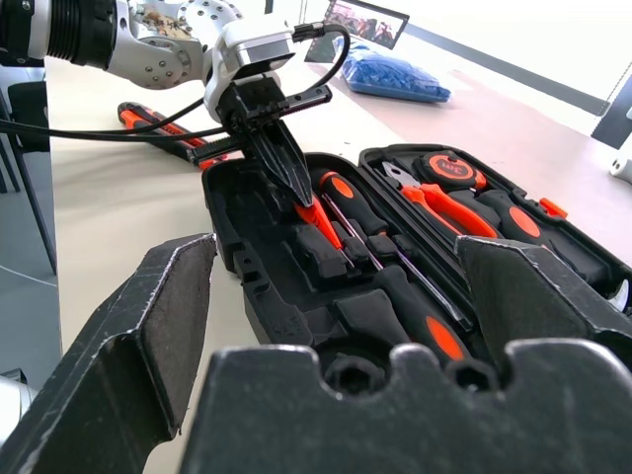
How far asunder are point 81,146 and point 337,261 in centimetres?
27.1

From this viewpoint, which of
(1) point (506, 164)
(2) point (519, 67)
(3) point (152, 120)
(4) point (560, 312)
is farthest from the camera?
(2) point (519, 67)

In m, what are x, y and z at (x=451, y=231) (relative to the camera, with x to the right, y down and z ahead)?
(0.105, -0.003, 0.292)

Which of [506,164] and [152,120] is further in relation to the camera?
[506,164]

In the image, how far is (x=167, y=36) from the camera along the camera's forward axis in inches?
11.70

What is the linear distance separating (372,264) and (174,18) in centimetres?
24.5

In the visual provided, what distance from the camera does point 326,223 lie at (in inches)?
11.28

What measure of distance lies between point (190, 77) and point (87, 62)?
76 mm

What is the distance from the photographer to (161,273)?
69 mm

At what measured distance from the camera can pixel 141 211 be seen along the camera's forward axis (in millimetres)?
297

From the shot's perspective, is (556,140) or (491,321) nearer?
(491,321)

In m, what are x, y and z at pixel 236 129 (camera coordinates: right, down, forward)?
(-0.057, -0.080, 0.294)

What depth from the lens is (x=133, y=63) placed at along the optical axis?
11.83 inches

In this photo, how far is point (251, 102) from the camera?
0.273 meters

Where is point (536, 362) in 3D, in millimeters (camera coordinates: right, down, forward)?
(29, 16, 49)

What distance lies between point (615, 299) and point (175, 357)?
313 millimetres

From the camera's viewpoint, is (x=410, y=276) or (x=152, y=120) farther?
(x=152, y=120)

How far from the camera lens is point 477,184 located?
1.251 ft

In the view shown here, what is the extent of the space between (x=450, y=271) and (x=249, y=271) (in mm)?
135

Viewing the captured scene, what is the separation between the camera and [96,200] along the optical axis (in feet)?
0.975

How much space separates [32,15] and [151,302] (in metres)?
0.294

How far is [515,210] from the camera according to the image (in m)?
0.337

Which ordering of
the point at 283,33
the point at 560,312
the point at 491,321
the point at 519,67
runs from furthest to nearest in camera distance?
1. the point at 519,67
2. the point at 283,33
3. the point at 491,321
4. the point at 560,312
